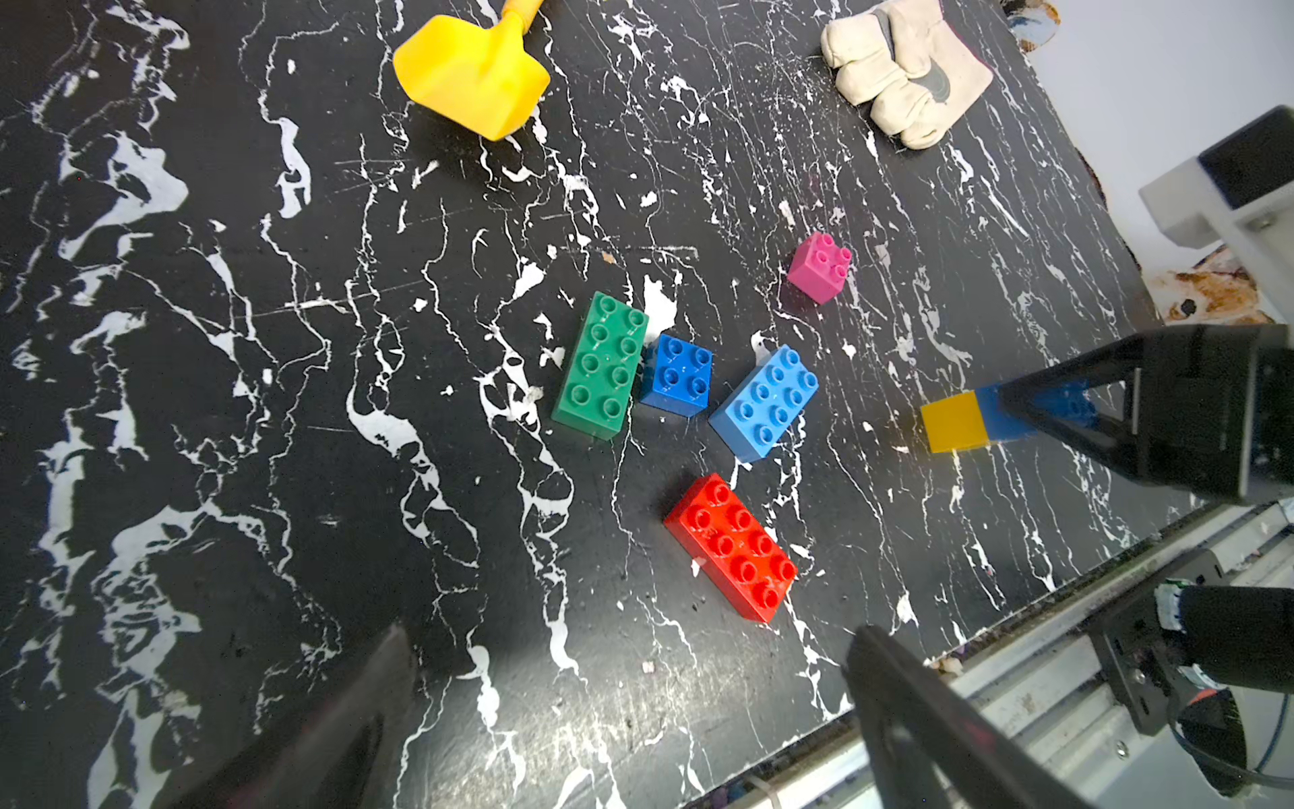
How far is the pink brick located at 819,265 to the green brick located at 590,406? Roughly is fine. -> approx. 183mm
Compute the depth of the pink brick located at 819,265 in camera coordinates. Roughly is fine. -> approx. 293mm
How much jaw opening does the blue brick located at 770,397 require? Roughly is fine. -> approx. 35mm
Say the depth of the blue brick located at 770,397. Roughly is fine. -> approx. 251mm
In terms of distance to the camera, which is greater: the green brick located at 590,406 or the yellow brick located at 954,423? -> the yellow brick
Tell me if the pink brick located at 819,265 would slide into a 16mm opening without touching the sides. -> nope
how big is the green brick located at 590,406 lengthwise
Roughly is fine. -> approx. 65mm
